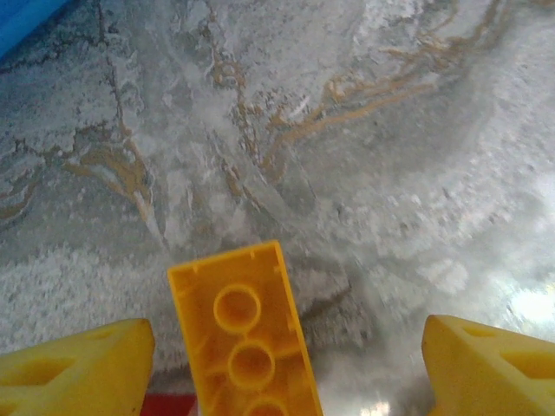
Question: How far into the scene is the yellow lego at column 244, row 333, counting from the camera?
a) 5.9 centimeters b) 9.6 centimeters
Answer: b

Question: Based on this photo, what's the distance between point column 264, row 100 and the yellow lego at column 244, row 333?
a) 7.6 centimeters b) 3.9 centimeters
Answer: a

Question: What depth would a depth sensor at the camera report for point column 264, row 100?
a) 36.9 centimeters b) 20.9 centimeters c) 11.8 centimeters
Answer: c

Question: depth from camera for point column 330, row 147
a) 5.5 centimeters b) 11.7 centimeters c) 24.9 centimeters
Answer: b

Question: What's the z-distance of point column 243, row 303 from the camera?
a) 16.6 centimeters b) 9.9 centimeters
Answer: b

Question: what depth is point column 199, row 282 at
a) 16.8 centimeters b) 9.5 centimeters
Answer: b

